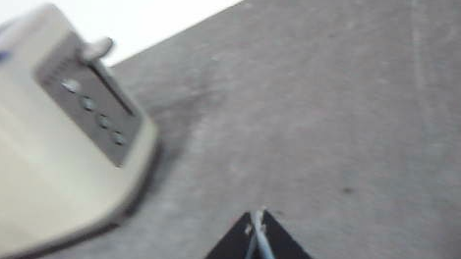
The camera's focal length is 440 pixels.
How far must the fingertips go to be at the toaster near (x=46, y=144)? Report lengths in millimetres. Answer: 292 mm in a straight line.
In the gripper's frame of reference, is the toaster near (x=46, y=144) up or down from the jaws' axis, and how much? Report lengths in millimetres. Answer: It's 63 mm down in the gripper's frame.
